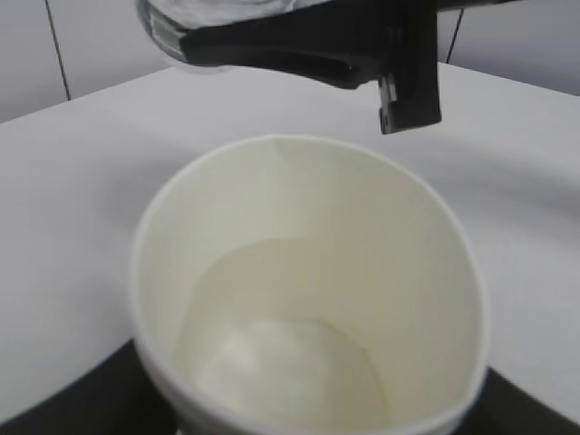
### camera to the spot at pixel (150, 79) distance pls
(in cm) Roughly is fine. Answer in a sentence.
I'd say 47 centimetres.

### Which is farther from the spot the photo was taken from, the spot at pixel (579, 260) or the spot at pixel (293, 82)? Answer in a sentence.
It's the spot at pixel (293, 82).

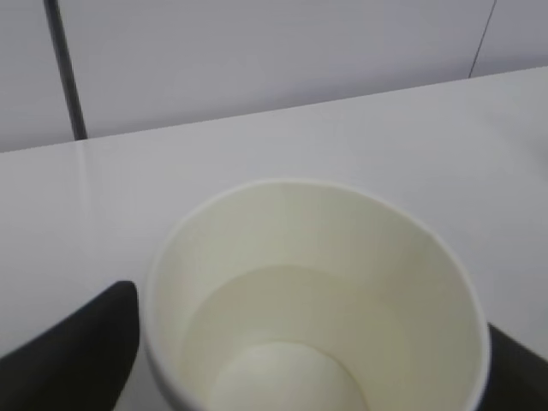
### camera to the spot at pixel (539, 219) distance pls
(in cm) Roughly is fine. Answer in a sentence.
I'd say 25 centimetres.

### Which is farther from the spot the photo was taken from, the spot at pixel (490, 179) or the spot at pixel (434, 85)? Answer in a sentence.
It's the spot at pixel (434, 85).

